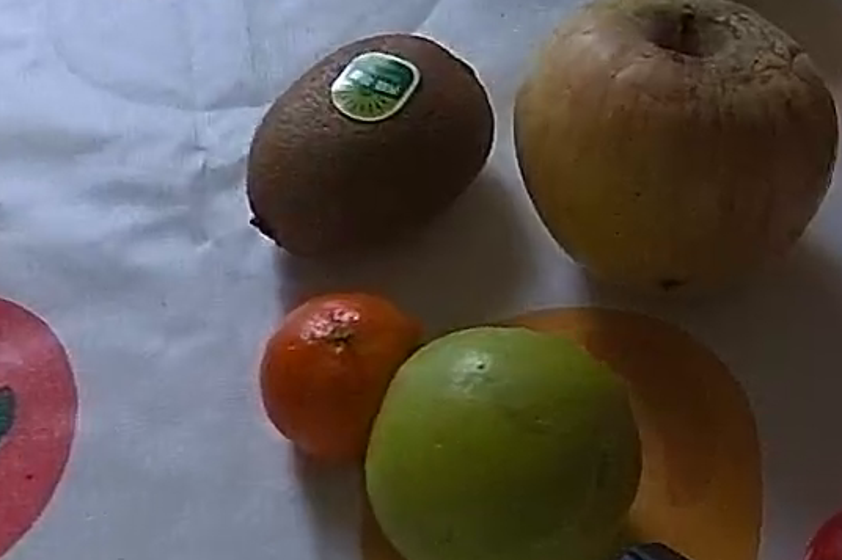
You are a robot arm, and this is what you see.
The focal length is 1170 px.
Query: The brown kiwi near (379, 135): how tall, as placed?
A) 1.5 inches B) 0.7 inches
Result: A) 1.5 inches
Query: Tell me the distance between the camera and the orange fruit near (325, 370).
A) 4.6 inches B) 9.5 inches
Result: B) 9.5 inches
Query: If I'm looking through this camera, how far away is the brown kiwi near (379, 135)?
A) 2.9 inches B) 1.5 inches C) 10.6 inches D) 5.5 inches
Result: C) 10.6 inches
